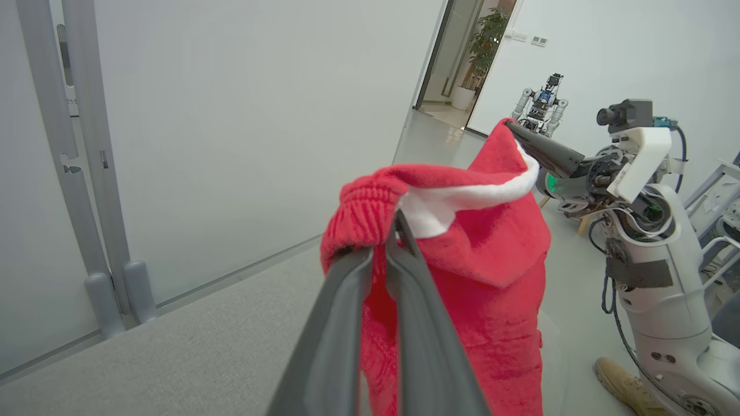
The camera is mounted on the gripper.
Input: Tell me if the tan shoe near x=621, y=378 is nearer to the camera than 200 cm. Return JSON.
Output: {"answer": true}
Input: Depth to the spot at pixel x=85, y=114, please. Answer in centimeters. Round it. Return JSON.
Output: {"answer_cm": 43}
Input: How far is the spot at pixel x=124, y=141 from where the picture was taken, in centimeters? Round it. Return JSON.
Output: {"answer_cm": 49}
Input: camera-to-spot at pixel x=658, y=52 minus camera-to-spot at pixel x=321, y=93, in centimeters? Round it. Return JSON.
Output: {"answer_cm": 161}
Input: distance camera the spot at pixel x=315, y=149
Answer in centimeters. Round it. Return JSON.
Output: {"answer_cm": 87}
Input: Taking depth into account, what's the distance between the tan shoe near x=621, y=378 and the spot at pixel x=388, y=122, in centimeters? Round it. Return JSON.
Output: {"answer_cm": 118}
